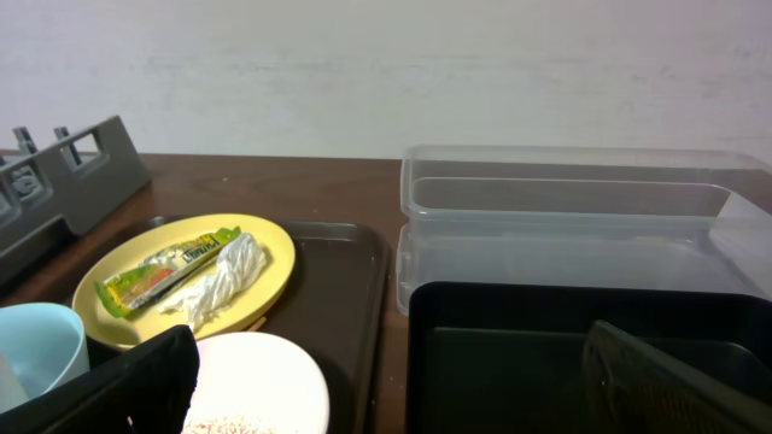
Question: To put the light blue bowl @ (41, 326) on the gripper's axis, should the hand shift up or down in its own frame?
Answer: down

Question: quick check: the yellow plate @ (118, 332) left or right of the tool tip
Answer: left

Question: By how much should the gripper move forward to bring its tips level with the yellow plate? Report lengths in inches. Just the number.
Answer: 6.6

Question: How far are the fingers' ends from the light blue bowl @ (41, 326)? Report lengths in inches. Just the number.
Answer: 12.0

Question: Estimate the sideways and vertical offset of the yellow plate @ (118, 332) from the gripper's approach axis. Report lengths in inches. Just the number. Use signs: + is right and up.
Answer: [-8.3, -5.6]

